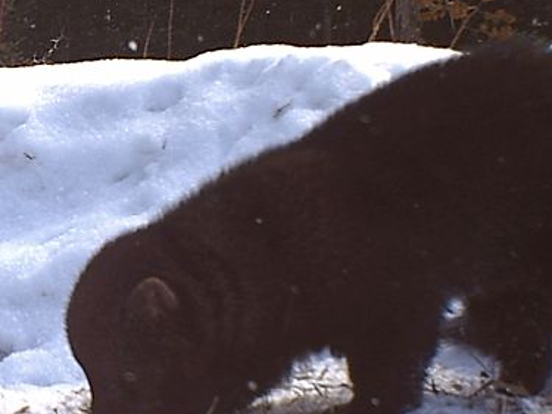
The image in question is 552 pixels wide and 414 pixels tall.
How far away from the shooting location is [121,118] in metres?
6.25

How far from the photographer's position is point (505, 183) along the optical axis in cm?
428

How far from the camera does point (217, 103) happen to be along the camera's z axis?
6.13 metres

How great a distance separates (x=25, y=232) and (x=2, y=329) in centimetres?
87

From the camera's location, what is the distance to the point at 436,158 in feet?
14.0

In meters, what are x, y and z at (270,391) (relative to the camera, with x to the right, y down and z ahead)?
(-0.02, 0.67, 4.27)

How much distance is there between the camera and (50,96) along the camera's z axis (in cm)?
652

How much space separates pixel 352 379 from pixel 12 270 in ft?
5.92

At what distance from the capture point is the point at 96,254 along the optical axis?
169 inches

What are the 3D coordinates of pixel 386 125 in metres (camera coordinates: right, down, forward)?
(0.40, -0.30, 4.38)

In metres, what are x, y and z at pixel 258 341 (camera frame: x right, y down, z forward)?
(-0.06, 0.48, 4.18)

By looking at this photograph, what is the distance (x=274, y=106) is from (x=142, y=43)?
2355cm

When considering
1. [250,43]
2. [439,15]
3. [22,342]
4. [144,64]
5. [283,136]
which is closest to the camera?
[22,342]

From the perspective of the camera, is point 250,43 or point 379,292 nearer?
point 379,292

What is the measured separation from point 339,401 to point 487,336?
704 millimetres

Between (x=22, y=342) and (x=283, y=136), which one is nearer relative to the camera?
(x=22, y=342)

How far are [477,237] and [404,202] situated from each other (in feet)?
1.02

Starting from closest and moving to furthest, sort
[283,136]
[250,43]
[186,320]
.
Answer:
[186,320] < [283,136] < [250,43]

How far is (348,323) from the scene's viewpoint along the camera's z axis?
4.13 meters

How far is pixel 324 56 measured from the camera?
6.22m

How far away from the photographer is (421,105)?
4420 mm

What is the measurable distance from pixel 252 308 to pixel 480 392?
96 cm
